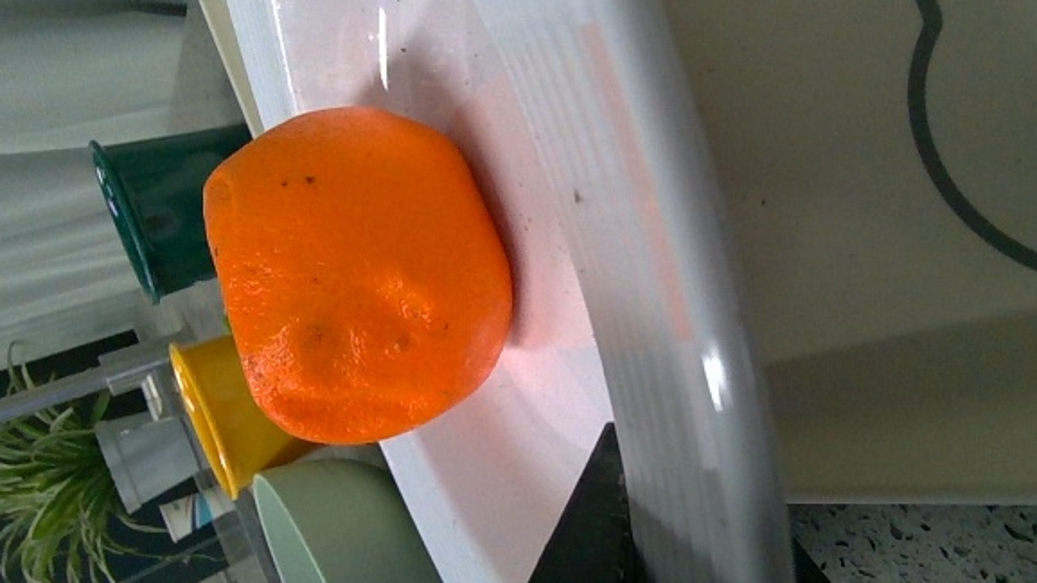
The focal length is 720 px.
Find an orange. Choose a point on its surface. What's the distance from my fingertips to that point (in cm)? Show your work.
Where the fingertips would meet: pixel (632, 443), depth ≈ 10.0 cm
Orange: pixel (356, 276), depth ≈ 13.3 cm
Forward = object depth - fingertip depth = 13.3 - 10.0 = 3.3 cm
Right of the fingertips ≈ -4.8 cm
Down from the fingertips ≈ -2.4 cm
Straight-line distance = √(forward² + right² + down²) = √(3.3² + (-4.8)² + (-2.4)²) = 6.3 cm
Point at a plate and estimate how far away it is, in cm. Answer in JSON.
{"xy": [629, 202], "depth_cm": 5.8}
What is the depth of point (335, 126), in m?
0.142
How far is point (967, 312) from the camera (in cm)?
7.8
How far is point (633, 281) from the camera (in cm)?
6.1
